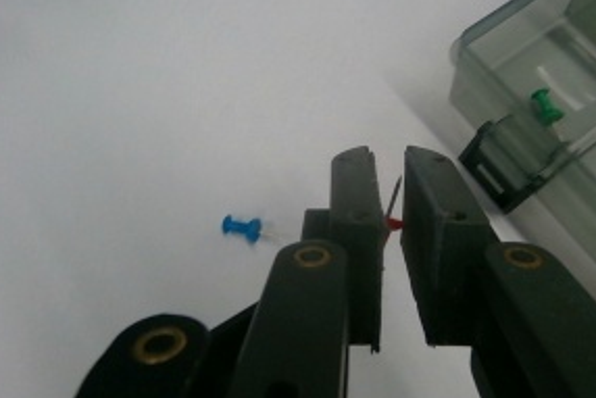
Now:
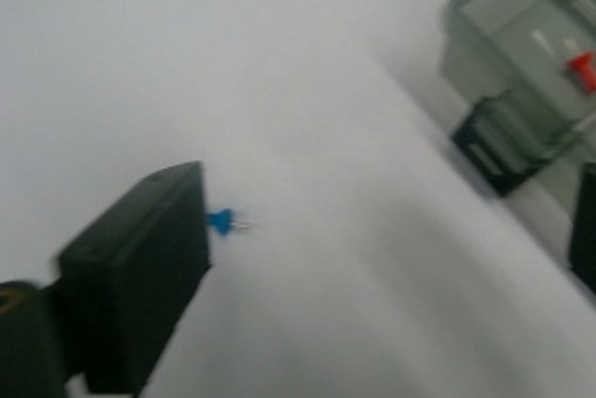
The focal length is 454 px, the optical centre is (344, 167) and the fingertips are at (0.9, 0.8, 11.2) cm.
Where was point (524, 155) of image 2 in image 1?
[523, 173]
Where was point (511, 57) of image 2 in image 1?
[513, 88]
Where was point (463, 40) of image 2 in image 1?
[471, 73]
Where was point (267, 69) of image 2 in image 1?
[294, 96]
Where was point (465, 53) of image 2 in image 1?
[473, 84]
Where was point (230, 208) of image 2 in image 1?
[259, 218]
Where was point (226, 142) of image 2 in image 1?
[256, 160]
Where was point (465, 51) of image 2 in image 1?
[473, 82]
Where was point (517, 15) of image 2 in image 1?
[520, 52]
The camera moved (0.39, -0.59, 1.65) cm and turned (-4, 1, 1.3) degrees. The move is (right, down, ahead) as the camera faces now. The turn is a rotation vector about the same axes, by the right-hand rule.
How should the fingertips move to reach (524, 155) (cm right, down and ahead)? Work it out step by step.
In image 1: (523, 173)
Lens distortion: small
Without the rotation = (523, 173) rotated by (4, -1, -1.3) degrees = (514, 137)
Disparity in y = 137 - 155 = -18 px
Pixels from centre = 137 - 167 = -30 px
Depth = (focal length · move down - pixels from centre · move ahead) / disparity = (454 · (-0.59) - (-30) · 1.65) / (-18) = (-267.86 - (-49.5)) / (-18) = -218.36 / (-18) = 12.1 cm
Right of the camera = (x - centre x) · depth / focal length = (524 - 344) · 12.1 / 454 = 4.8 cm
Down from the camera = (y - centre y) · depth / focal length = (155 - 167) · 12.1 / 454 = -0.3 cm
From the fingertips = (right, down, depth) - fingertips = (4.8, -0.3, 12.1) - (0.9, 0.8, 11.2) = (3.9, -1.1, 0.9) cm
Between the fingers? maybe
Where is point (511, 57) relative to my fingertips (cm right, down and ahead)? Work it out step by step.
In image 1: (513, 88)
Lens distortion: small
Without the rotation = (513, 88) rotated by (4, -1, -1.3) degrees = (504, 52)
Disparity in x = 504 - 511 = -7 px, too small to triangulate
Depth by eye ≈ 16.2 cm
Right of the camera = (x - centre x) · depth / focal length = (511 - 344) · 16.2 / 454 = 6.0 cm
Down from the camera = (y - centre y) · depth / focal length = (57 - 167) · 16.2 / 454 = -3.9 cm
From the fingertips = (right, down, depth) - fingertips = (6.0, -3.9, 16.2) - (0.9, 0.8, 11.2) = (5.1, -4.7, 5.0) cm
Between the fingers? no
